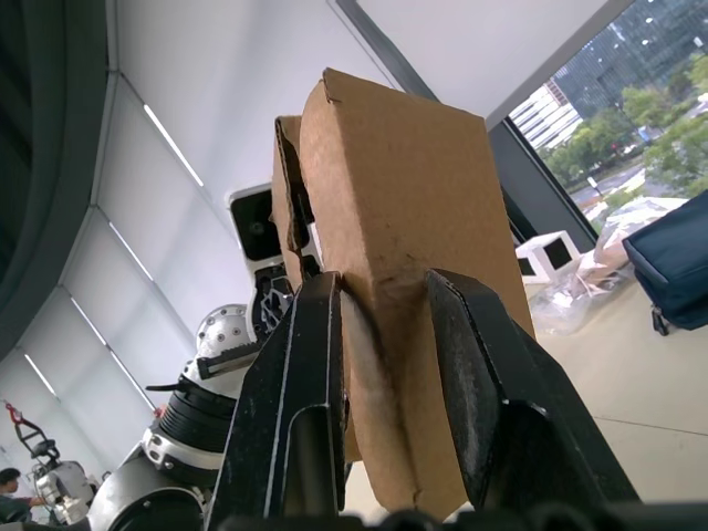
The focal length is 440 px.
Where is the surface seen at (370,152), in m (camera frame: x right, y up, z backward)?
(0.004, 0.027, -0.103)

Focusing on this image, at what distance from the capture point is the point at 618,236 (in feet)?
1.841

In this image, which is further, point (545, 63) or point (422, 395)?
point (545, 63)

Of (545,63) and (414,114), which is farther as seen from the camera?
(545,63)

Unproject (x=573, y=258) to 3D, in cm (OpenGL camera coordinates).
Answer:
(32.5, 0.7, -63.3)

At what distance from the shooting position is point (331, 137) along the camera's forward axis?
3.96 inches

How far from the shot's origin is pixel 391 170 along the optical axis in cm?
10.7

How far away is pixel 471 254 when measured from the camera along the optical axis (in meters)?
0.123

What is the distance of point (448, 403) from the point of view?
0.079 metres

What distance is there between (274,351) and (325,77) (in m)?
0.067

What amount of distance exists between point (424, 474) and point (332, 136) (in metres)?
0.079

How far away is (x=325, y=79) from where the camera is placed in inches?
4.01

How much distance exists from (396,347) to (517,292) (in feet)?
0.191

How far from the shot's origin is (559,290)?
60.0 centimetres

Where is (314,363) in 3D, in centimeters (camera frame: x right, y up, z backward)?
(-0.6, -1.5, -6.5)

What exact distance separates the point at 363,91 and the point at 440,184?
0.033m

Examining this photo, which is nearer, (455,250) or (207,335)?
(455,250)

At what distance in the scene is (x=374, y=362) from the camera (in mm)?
99

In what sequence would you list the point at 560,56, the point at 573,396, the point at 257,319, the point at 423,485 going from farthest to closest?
1. the point at 560,56
2. the point at 257,319
3. the point at 423,485
4. the point at 573,396

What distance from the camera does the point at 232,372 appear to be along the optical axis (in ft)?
0.951

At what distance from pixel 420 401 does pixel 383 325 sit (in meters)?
0.019

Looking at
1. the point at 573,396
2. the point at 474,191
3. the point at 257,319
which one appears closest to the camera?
the point at 573,396

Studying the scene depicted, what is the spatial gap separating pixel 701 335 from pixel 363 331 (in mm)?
420
